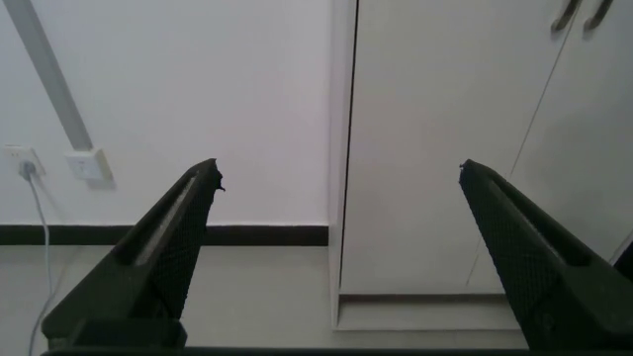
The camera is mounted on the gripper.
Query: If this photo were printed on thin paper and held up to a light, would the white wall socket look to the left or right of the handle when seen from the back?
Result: right
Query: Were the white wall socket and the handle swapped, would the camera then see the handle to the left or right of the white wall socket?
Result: left
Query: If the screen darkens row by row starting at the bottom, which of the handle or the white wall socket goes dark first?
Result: the white wall socket
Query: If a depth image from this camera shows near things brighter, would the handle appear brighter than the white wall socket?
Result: yes
